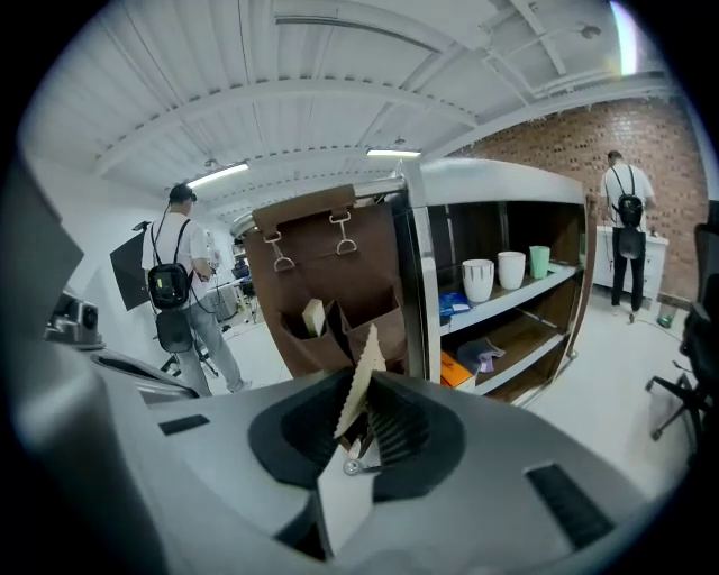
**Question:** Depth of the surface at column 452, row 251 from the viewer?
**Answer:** 70.7 cm

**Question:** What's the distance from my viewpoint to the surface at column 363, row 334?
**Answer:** 25.0 cm

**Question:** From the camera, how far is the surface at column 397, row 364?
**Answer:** 35.5 cm

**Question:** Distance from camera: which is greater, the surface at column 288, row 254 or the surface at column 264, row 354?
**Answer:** The surface at column 264, row 354

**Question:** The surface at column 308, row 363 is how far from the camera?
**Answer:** 29.3 cm

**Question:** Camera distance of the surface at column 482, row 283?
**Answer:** 34.3 cm

